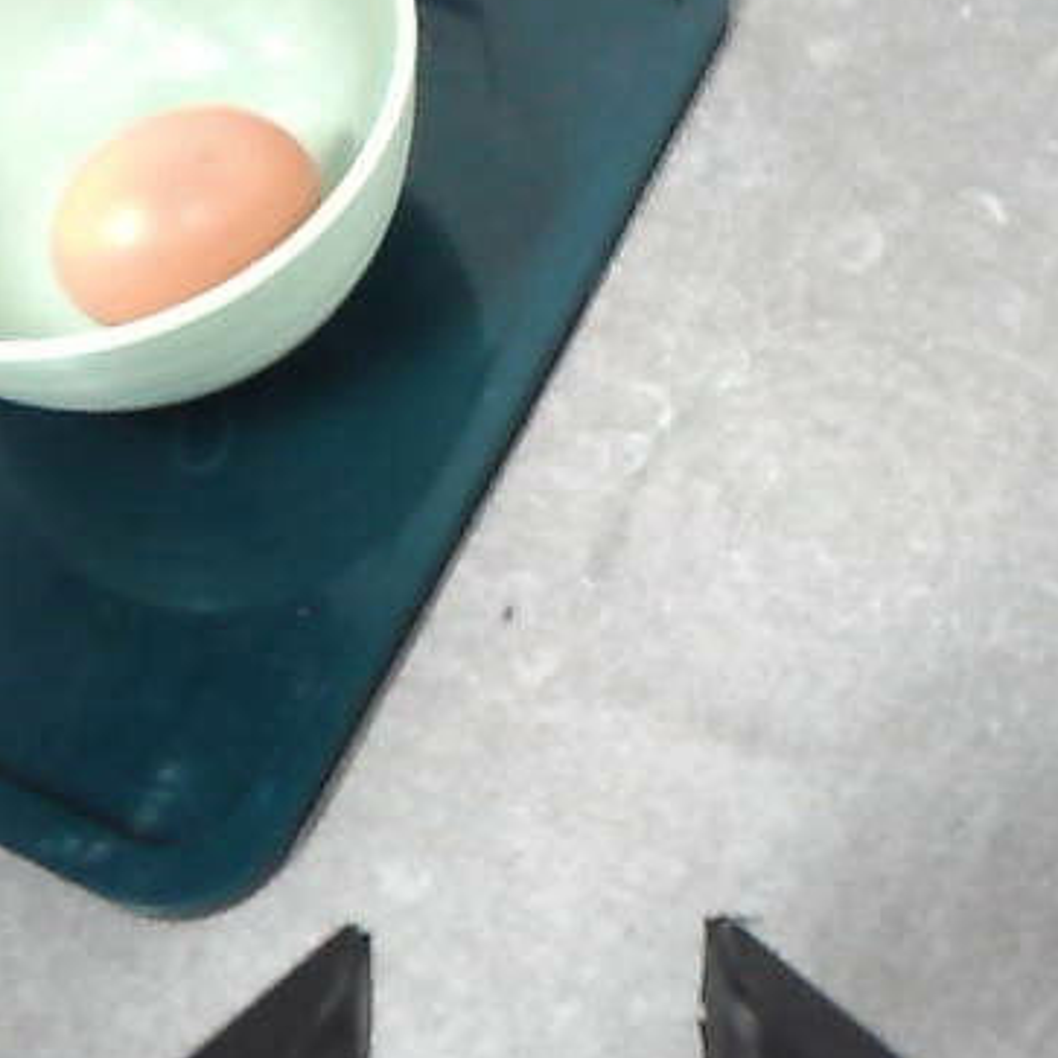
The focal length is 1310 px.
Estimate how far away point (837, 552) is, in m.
0.275
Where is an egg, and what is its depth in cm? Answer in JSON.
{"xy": [193, 193], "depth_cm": 26.4}
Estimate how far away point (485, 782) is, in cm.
26.5
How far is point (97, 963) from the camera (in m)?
0.259
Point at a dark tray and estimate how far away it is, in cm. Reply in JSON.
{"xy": [103, 636], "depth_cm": 27.9}
